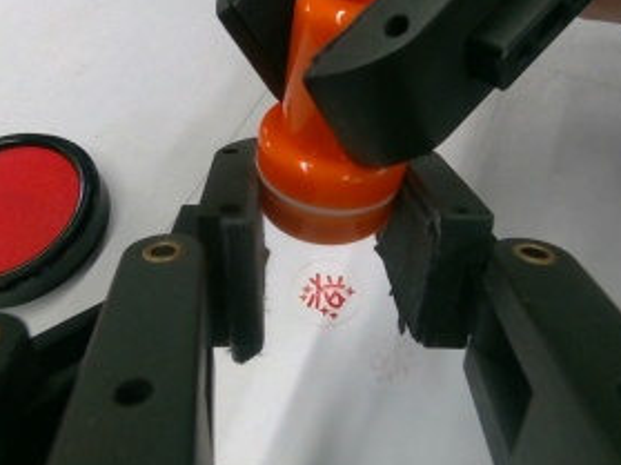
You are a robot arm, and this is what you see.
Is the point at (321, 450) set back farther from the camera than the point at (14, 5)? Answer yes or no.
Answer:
no
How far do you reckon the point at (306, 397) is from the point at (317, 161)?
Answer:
Close to 9.1 centimetres.
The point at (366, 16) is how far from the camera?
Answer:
About 5.7 centimetres.
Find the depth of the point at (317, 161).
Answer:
Around 7.8 centimetres.
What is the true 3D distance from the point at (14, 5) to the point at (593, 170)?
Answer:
My estimate is 28.9 centimetres.
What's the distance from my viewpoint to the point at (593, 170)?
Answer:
Somewhere near 18.6 centimetres.
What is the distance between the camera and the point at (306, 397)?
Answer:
Looks like 14.5 centimetres.
